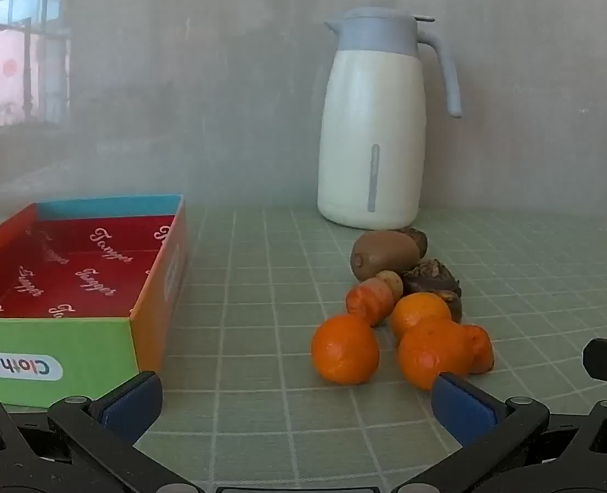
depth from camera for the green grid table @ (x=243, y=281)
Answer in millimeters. About 347 mm
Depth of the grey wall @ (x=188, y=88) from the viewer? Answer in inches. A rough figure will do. About 20 in
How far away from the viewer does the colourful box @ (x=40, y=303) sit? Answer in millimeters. About 282 mm
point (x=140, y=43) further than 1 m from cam No
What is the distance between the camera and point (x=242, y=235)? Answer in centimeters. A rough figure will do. About 45 cm
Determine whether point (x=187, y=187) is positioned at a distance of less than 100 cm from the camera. Yes
